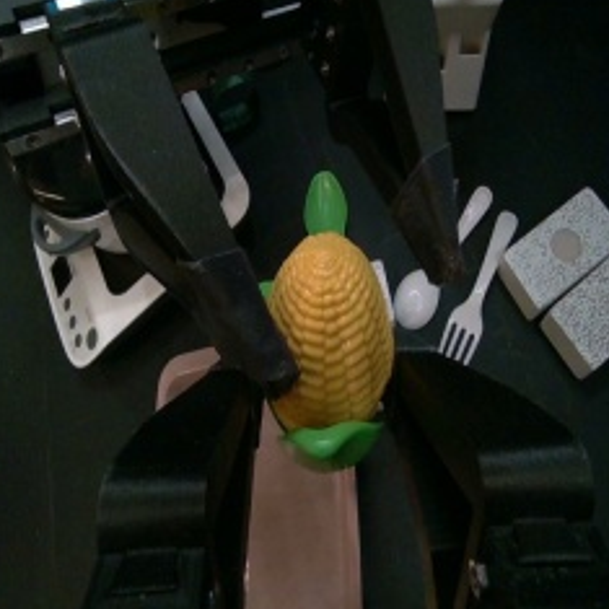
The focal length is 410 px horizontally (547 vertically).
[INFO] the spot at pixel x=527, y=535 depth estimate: 7.1 cm
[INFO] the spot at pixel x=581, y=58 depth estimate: 32.6 cm
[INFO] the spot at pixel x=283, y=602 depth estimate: 26.2 cm
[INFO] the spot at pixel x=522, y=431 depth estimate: 7.8 cm
